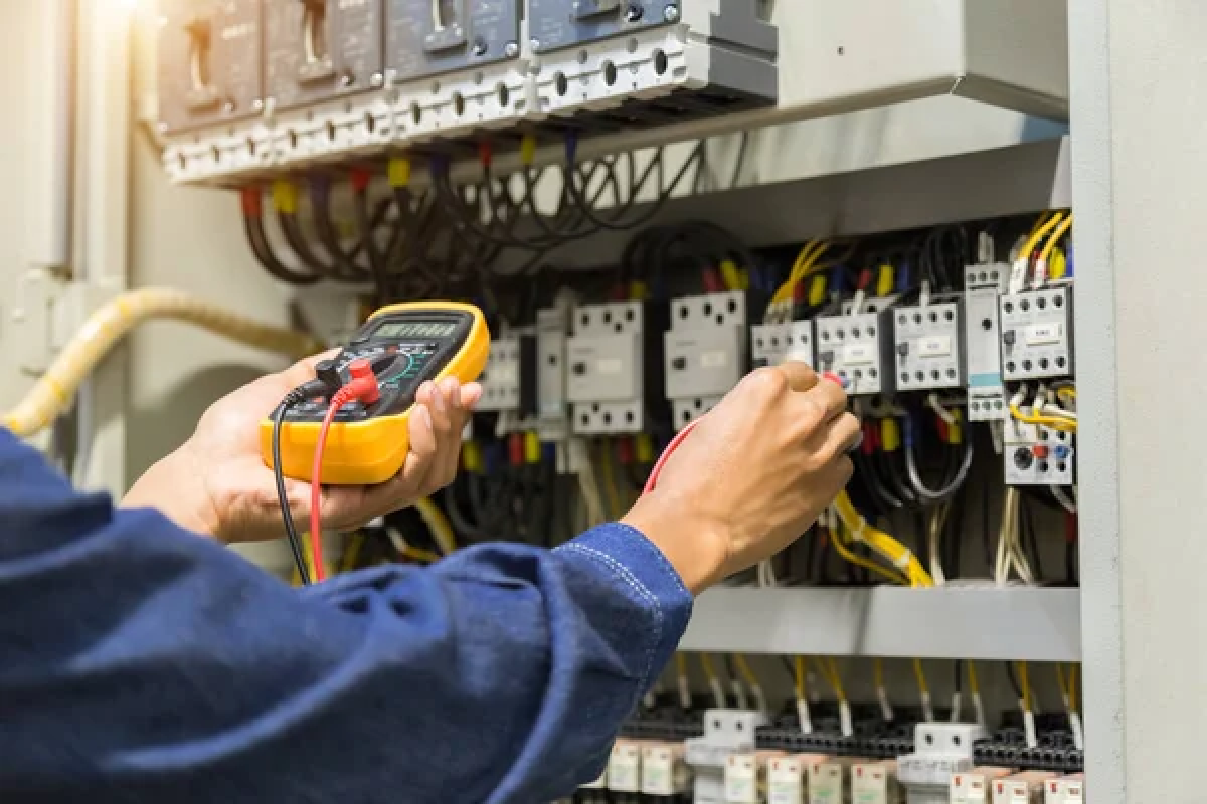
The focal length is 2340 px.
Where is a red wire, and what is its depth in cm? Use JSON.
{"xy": [318, 485], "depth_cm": 118.6}
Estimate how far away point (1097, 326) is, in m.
1.217
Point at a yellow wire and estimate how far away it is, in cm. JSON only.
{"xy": [882, 543], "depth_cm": 142.4}
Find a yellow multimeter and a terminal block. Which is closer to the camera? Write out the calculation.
Yellow multimeter: pixel (397, 378), depth ~ 122.6 cm
Terminal block: pixel (984, 340), depth ~ 136.3 cm
Depths: 122.6 < 136.3
Closer: yellow multimeter
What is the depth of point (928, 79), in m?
1.294
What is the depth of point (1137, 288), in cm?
122.9
